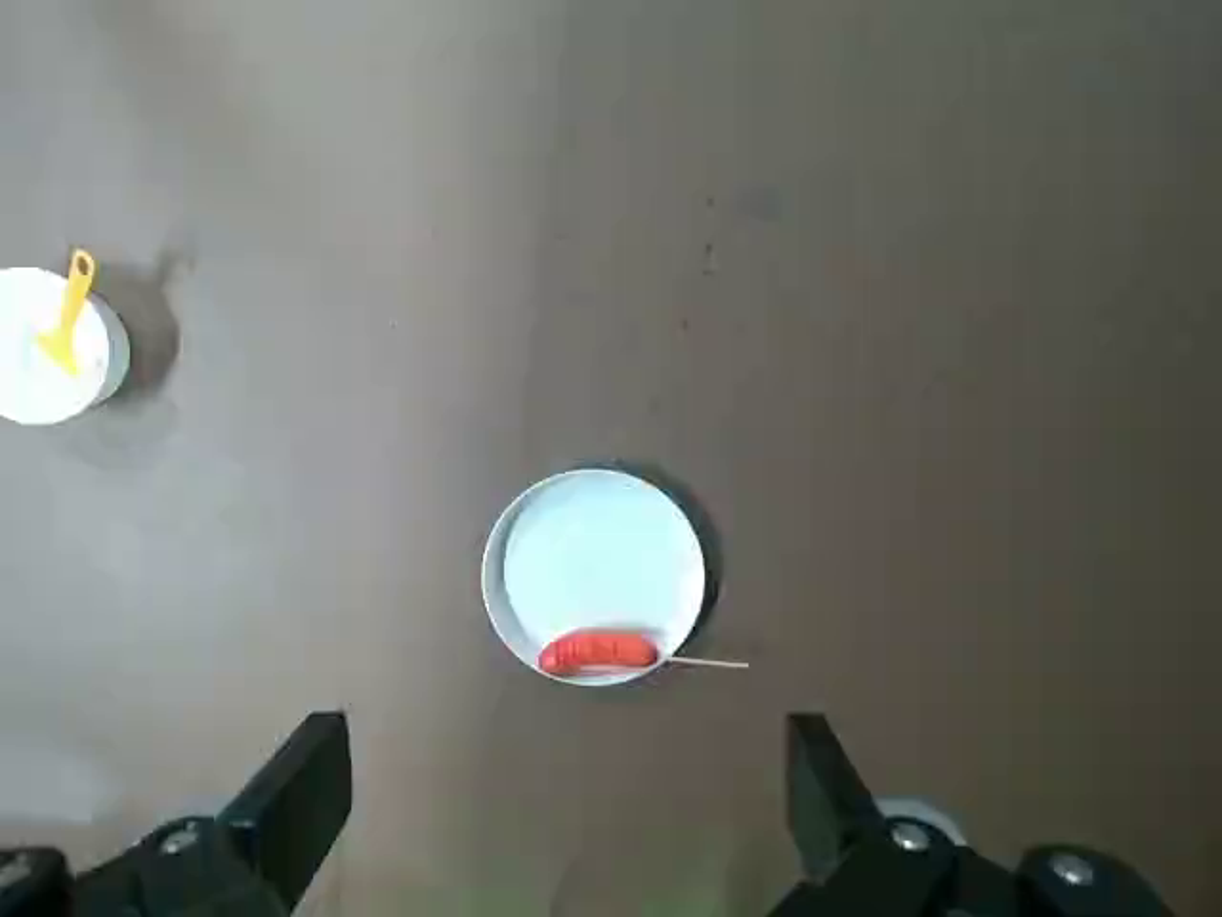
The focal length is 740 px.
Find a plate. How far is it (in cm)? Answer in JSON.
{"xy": [596, 537], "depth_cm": 62.1}
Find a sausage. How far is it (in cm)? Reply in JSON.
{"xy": [596, 652], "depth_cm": 60.9}
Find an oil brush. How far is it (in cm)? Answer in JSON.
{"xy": [75, 316], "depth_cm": 56.4}
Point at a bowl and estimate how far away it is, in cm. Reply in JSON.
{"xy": [96, 369], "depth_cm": 58.5}
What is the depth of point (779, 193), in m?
0.593
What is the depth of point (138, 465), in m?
0.618
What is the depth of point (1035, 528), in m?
0.624
